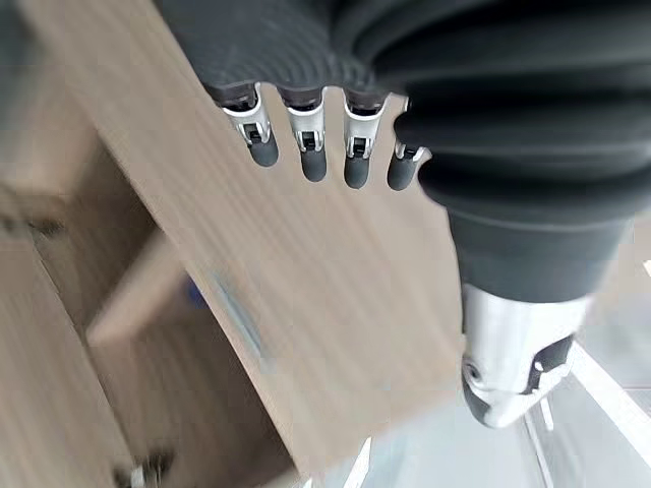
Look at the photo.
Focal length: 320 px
the spot at pixel [10, 259] z-depth: 0.58 meters
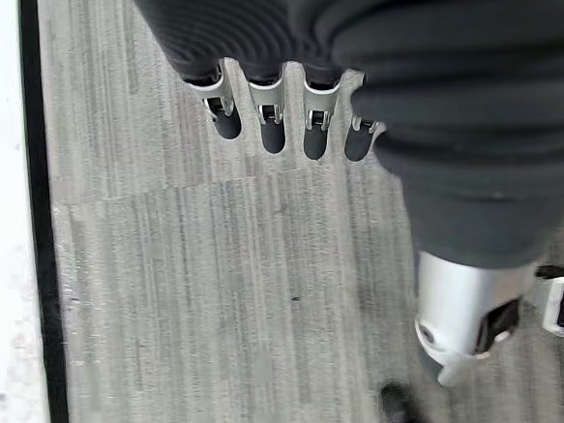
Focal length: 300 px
the spot at pixel [373, 159] z-depth: 0.55 meters
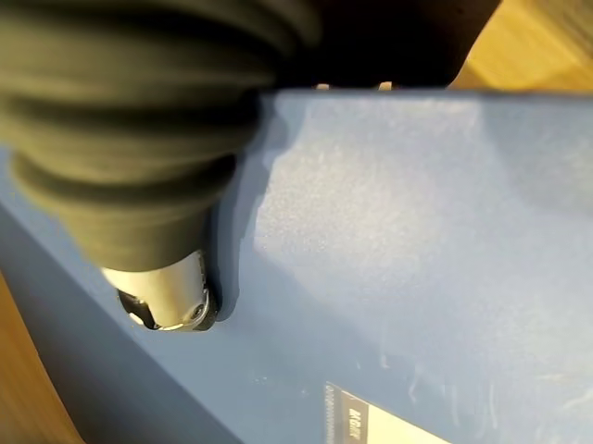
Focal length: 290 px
the spot at pixel [119, 405] z-depth: 0.15 meters
